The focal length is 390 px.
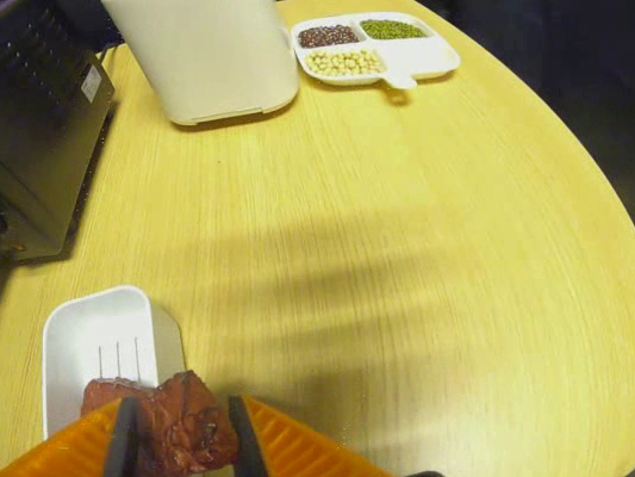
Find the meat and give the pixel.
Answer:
(174,421)

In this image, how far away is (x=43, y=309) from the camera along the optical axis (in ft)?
0.763

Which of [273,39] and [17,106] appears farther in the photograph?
[273,39]

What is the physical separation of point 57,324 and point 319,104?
0.297m

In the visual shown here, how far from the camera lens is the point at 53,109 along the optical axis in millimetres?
241

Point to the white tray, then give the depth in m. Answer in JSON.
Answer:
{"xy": [111, 344], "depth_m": 0.197}

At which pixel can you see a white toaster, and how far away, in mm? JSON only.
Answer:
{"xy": [209, 35], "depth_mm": 240}

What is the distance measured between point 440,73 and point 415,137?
104mm

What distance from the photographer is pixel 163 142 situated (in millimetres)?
337

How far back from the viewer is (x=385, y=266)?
0.786 ft

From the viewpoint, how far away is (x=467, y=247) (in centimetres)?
24.3

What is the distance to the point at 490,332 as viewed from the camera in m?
0.208

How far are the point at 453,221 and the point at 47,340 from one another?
26.4 cm

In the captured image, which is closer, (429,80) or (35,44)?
(35,44)

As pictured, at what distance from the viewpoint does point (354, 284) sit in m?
0.234

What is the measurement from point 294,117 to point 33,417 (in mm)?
344

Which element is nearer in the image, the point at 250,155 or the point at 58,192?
the point at 58,192

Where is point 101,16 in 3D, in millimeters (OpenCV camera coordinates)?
(-340, -476, 520)

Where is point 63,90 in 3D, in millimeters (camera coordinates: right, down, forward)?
(-202, -151, 257)

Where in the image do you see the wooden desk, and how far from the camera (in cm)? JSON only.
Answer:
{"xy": [412, 280], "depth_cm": 23.2}

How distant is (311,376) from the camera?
0.200 metres
